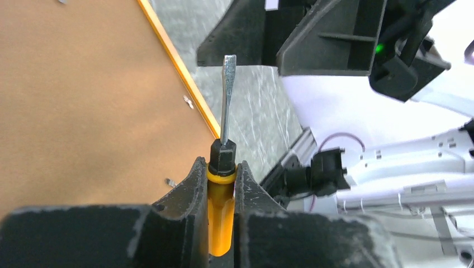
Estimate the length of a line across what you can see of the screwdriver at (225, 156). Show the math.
Real size ≈ 1.3 cm
Opposite edges: (210, 156), (235, 156)
Size in pixels = 235 - 210 = 25 px
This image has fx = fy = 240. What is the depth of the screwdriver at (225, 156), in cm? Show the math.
Distance = focal length * real size / size in pixels = 240 * 1.3 / 25 = 12.5 cm
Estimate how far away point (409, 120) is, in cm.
65.6
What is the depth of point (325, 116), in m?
0.767
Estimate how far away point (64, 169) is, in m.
0.235
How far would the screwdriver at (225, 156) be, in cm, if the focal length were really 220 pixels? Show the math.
Distance = focal length * real size / size in pixels = 220 * 1.3 / 25 = 11.4 cm
